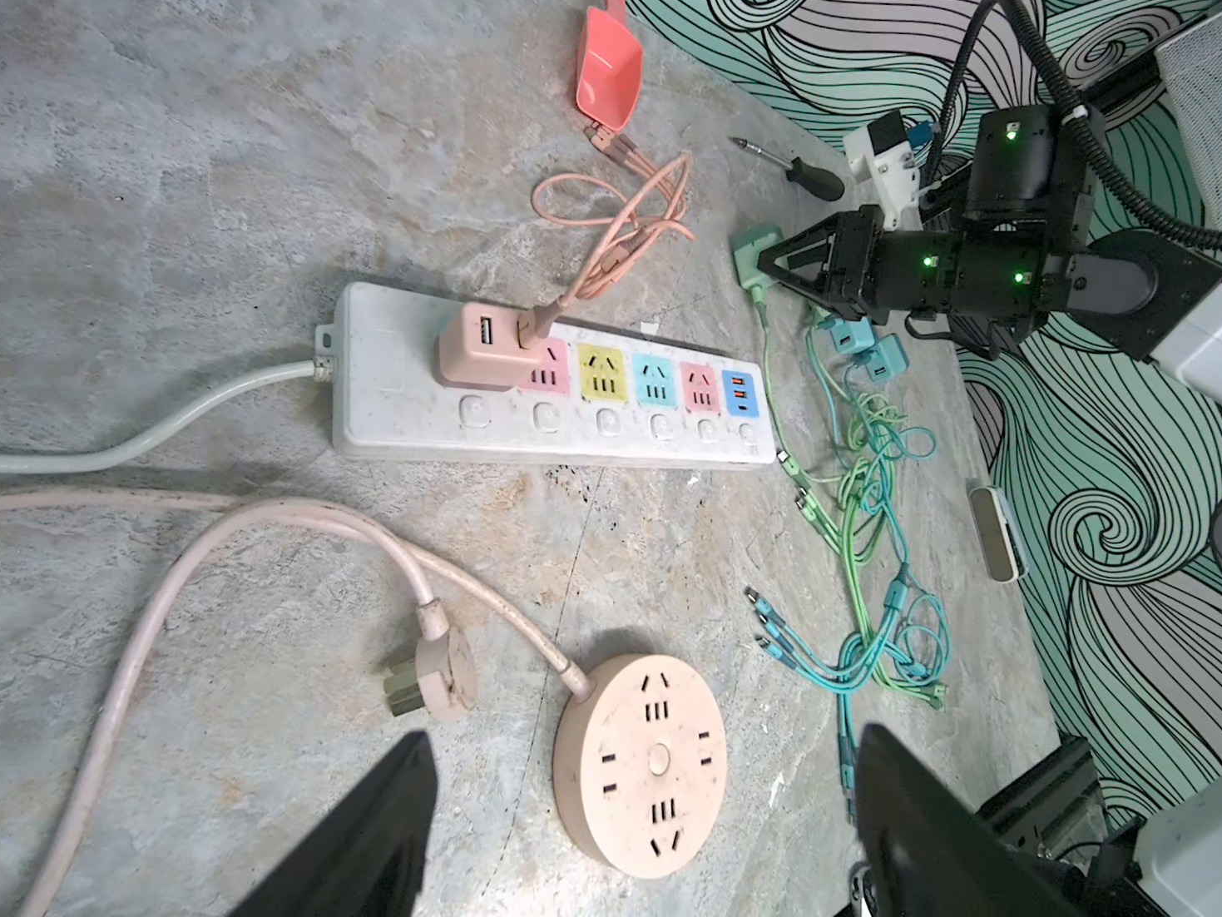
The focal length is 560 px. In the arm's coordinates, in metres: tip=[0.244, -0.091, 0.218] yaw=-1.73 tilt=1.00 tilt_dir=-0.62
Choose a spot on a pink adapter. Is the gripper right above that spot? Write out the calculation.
Pink adapter: pixel (480, 345)
Where the gripper would land: (370, 710)
Offset right in the picture ~ 0.006 m
Offset up in the picture ~ 0.142 m
Picture right, in the arm's axes = (cos(yaw), sin(yaw)) = (cos(-1.73), sin(-1.73)) = (-0.159, -0.987)
Picture up, in the arm's axes = (-sin(yaw), cos(yaw)) = (0.987, -0.159)
Move = offset right * picture right + offset up * picture up = 0.006 * (-0.159, -0.987) + 0.142 * (0.987, -0.159) = (0.139, -0.028) m
New position = tip + move = (0.244, -0.091) + (0.139, -0.028) = (0.383, -0.119) m
Distance to move = sqrt(0.139**2 + (-0.028)**2) = 0.142 m
Lined up (within 0.02 m)? 0.142 >= 0.02, so no
